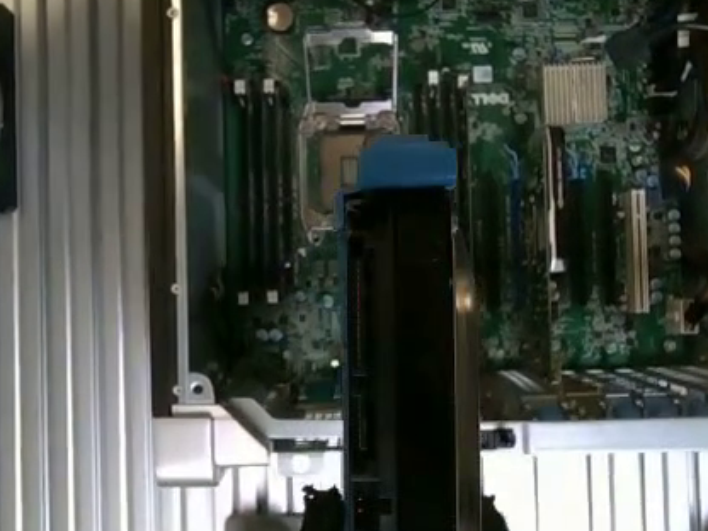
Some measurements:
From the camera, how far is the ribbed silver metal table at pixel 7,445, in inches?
Roughly 19.5 in.
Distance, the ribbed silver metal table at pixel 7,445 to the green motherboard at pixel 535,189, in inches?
About 16.6 in, straight-line.
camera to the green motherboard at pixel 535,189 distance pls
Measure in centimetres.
That's 42.6 cm.
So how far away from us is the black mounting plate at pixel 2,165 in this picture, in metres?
0.495 m.
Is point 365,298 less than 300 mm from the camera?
Yes.
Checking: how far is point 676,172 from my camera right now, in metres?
Roughly 0.440 m from the viewpoint.
